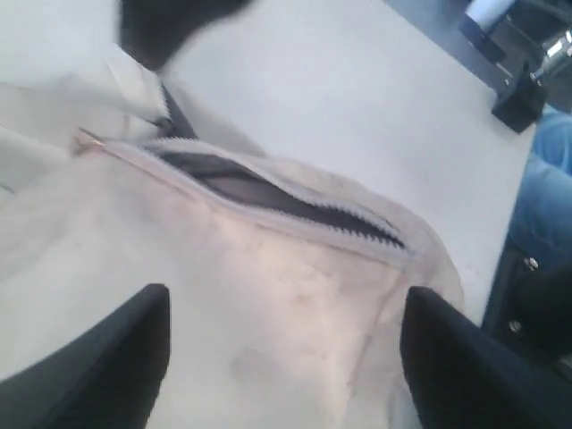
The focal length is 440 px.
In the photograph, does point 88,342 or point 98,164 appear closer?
point 88,342

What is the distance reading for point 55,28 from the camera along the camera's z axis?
33.9cm

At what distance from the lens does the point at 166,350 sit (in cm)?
11.4

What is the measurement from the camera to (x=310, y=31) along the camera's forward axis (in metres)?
0.45

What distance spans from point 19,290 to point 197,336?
0.08 meters

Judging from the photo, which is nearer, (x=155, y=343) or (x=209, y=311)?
(x=155, y=343)

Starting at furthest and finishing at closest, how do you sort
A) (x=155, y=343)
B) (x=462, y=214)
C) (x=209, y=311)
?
(x=462, y=214) → (x=209, y=311) → (x=155, y=343)

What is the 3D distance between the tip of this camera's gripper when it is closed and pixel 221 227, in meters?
0.12

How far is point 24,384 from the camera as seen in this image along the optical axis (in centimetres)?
6.9

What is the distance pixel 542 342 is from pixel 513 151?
0.21 meters

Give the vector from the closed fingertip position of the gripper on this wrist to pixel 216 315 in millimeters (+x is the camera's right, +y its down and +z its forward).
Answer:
(-35, 26, 92)

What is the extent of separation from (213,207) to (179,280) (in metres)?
0.04

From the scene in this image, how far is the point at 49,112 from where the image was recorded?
268 millimetres

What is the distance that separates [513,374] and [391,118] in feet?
1.21

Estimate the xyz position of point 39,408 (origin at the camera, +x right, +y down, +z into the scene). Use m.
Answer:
(-0.034, 0.030, 0.062)

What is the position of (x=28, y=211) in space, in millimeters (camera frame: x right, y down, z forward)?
(-123, 8, 213)

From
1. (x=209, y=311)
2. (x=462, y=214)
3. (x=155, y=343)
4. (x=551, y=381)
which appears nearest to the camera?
(x=551, y=381)

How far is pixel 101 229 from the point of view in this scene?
21.2 centimetres

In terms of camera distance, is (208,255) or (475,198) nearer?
(208,255)

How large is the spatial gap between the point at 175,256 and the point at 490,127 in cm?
39.1

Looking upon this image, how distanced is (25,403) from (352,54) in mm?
439

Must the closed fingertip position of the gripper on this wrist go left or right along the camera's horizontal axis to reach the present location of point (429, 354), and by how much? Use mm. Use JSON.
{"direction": "right", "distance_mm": 31}

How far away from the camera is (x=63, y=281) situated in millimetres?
194

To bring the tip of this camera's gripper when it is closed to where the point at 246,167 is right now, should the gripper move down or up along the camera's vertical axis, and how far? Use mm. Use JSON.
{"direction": "up", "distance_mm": 47}

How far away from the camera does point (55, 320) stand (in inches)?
7.26

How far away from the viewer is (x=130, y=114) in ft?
0.91

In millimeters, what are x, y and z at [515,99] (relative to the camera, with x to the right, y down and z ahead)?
(246, -102, 475)
